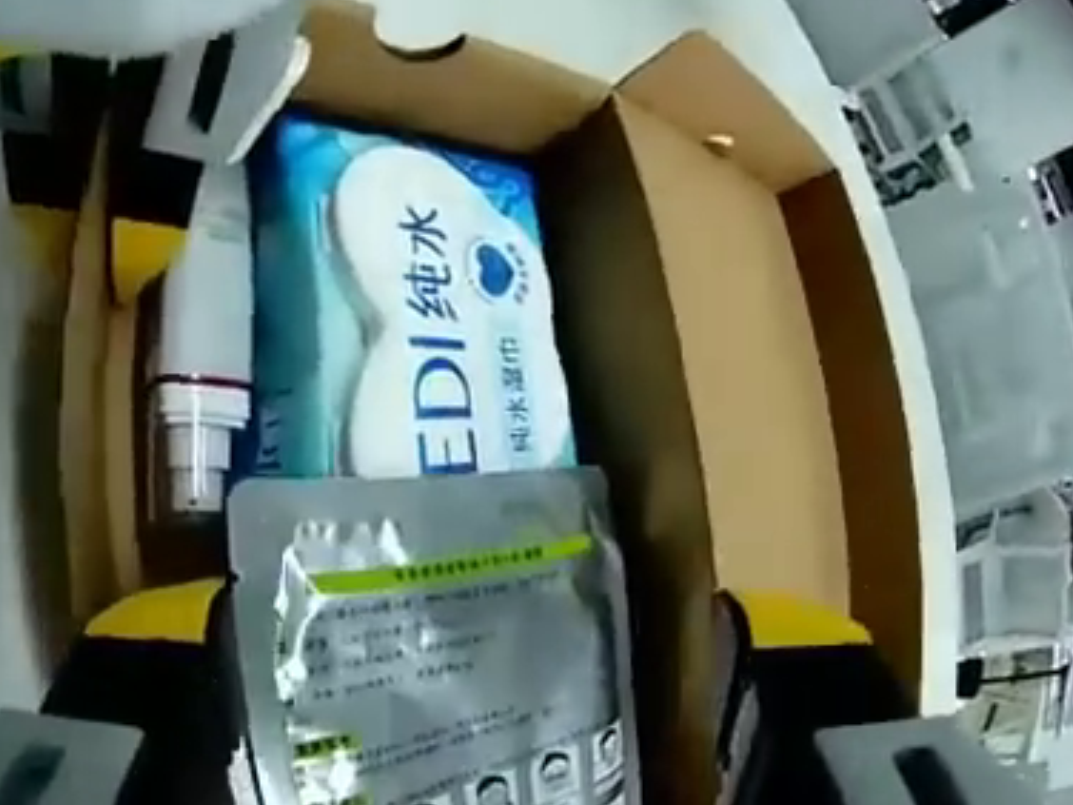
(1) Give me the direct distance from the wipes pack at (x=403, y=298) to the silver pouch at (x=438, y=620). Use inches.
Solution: 3 in
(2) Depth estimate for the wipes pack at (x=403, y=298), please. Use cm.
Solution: 16 cm
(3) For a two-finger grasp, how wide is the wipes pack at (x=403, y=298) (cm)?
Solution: 9 cm
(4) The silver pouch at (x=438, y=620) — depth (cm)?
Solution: 13 cm
